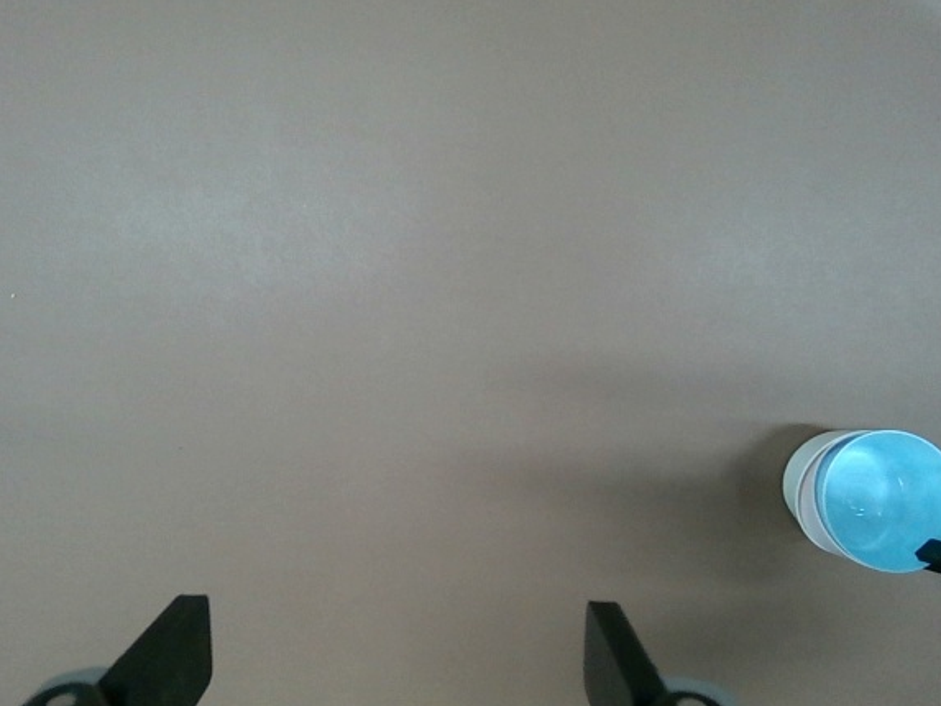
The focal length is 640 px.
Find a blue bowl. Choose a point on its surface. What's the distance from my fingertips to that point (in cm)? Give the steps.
Where the fingertips would meet: at (398, 638), depth: about 16.4 cm
Blue bowl: at (887, 503), depth: about 57.7 cm
Forward = object depth - fingertip depth = 57.7 - 16.4 = 41.3 cm
Right of the fingertips: about 42.1 cm
Down from the fingertips: about 3.4 cm
Total distance = sqrt(forward^2 + right^2 + down^2) = sqrt(41.3^2 + 42.1^2 + 3.4^2) = 59.1 cm
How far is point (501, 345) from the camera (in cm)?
59.2
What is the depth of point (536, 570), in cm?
62.6
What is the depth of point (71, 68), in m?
0.553
